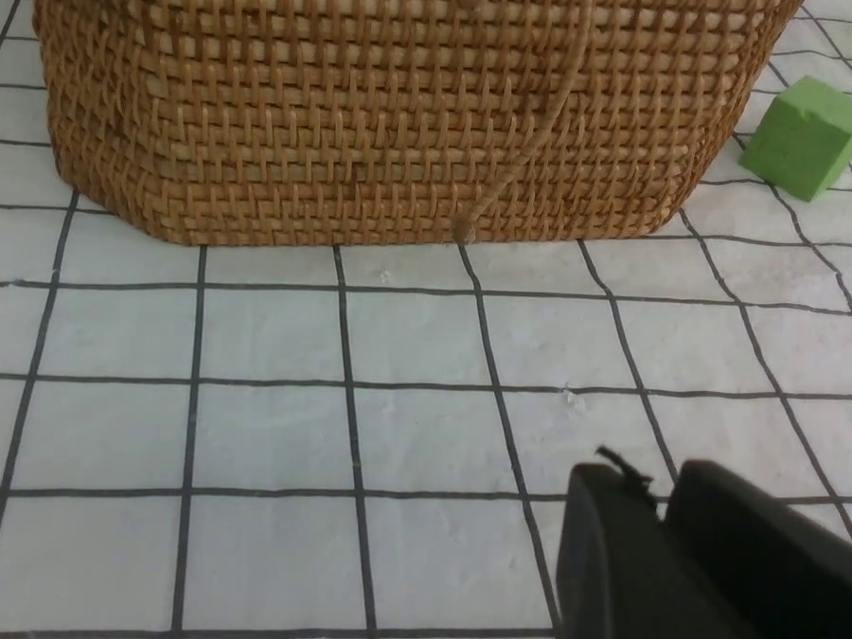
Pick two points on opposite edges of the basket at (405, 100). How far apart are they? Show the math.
Real size ≈ 23.9 cm
Edge pixels: (47, 101), (747, 101)
Size in pixels = 747 - 47 = 700 px
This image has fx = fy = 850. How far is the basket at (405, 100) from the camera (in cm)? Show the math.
Depth = focal length × real size / size in pixels = 850 × 23.9 / 700 = 29.0 cm
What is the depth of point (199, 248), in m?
0.297
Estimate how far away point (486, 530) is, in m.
0.227
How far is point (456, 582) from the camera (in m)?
0.216
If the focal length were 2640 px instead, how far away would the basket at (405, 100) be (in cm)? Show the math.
Depth = focal length × real size / size in pixels = 2640 × 23.9 / 700 = 90.1 cm
